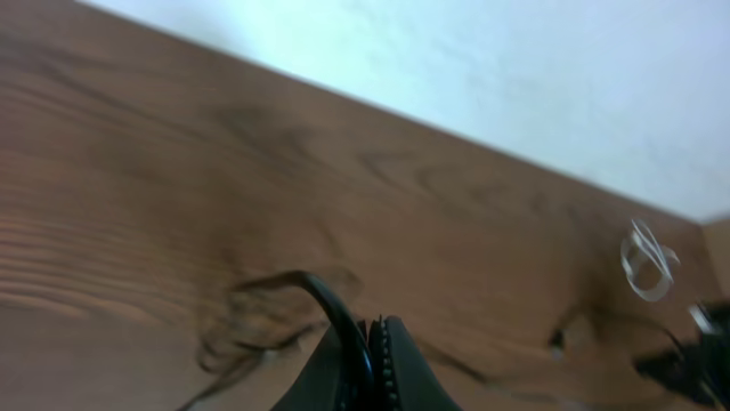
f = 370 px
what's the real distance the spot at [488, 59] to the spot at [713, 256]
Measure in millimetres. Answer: Just about 813 millimetres.
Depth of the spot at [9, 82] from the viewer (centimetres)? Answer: Looks like 37.7 centimetres.
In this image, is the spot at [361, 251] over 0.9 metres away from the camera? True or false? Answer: false
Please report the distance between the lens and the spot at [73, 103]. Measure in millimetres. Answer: It's roughly 395 millimetres from the lens.
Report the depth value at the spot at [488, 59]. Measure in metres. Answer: I'd estimate 0.488 metres.
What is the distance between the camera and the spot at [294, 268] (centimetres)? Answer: Close to 43.4 centimetres.
